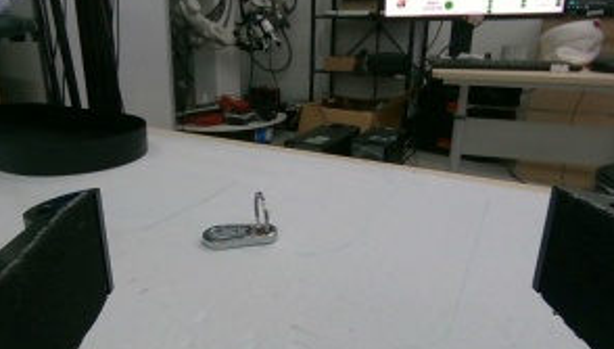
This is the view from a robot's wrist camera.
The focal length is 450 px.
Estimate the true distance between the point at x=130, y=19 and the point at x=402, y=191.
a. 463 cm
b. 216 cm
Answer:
b. 216 cm
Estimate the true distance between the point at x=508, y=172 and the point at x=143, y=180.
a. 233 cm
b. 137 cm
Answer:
a. 233 cm
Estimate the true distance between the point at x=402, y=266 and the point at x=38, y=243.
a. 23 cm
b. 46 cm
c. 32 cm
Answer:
a. 23 cm
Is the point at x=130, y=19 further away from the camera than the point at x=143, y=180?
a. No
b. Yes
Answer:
b. Yes
